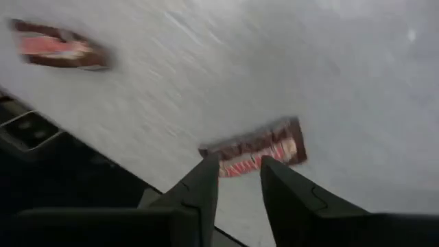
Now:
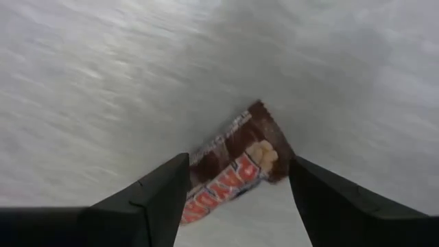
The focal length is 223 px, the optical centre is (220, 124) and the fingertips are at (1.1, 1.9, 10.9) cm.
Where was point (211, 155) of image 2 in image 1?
[262, 139]
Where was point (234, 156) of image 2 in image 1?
[275, 143]
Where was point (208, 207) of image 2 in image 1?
[247, 169]
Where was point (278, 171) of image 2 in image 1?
[301, 156]
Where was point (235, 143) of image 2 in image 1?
[276, 137]
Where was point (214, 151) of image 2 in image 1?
[263, 138]
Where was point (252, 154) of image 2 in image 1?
[283, 145]
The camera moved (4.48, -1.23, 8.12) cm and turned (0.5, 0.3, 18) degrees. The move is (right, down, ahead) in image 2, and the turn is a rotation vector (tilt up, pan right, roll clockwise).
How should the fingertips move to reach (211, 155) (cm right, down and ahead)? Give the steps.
Match in image 1: (262, 139)
Lens distortion: small
With the camera's turn undone = (262, 139) rotated by (-0.5, -0.3, -18) degrees = (264, 127)
Disparity in x = 264 - 211 = 53 px
Pixels from centre = 264 - 220 = 44 px
Depth = (focal length * move right - pixels from centre * move ahead) / disparity = (223 * 4.48 - 44 * 8.12) / 53 = (999.04 - 357.28) / 53 = 641.76 / 53 = 12.1 cm
Right of the camera = (x - centre x) * depth / focal length = (211 - 220) * 12.1 / 223 = -0.5 cm
Down from the camera = (y - centre y) * depth / focal length = (155 - 124) * 12.1 / 223 = 1.7 cm
From the fingertips = (right, down, depth) - fingertips = (-0.5, 1.7, 12.1) - (1.1, 1.9, 10.9) = (-1.6, -0.2, 1.2) cm
If I closed now, would that point be between the fingertips? maybe
